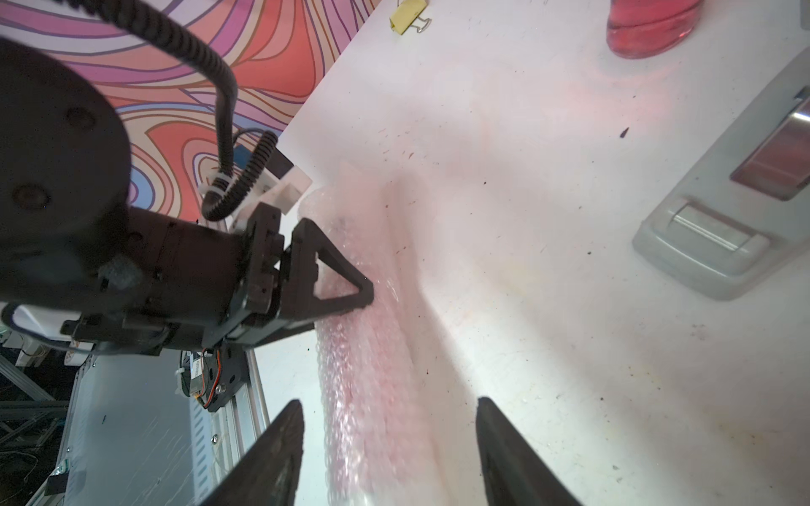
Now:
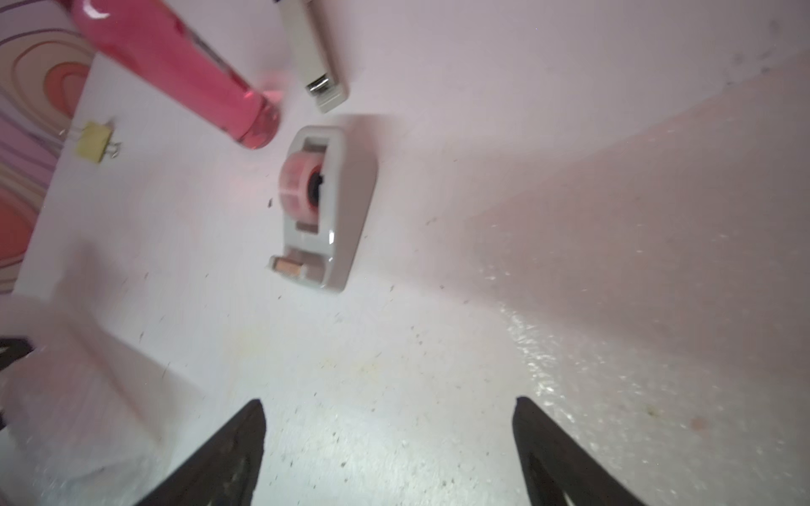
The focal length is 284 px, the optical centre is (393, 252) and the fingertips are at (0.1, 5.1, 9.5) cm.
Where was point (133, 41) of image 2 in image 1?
out of view
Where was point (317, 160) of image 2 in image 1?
out of view
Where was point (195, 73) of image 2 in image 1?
out of view
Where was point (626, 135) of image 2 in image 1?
out of view
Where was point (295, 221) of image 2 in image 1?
[733, 170]
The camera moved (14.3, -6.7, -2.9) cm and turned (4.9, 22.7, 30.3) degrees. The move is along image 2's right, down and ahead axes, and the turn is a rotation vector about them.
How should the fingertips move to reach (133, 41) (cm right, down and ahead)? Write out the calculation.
In image 1: out of view, so can't triangulate
Depth by eye: about 18.1 cm
Right of the camera: about -16.6 cm
Down from the camera: about -12.7 cm
From the fingertips = (right, down, depth) - fingertips = (-16.6, -12.7, 18.1) - (0.1, 5.1, 9.5) = (-16.7, -17.8, 8.6) cm
Between the fingers? no
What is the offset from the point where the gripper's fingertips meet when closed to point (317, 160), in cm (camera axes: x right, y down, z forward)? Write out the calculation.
In image 1: out of view, so can't triangulate
Depth by eye: about 20.8 cm
Right of the camera: about -5.6 cm
Down from the camera: about -6.3 cm
From the fingertips = (right, down, depth) - fingertips = (-5.6, -6.3, 20.8) - (0.1, 5.1, 9.5) = (-5.7, -11.4, 11.3) cm
Between the fingers? no
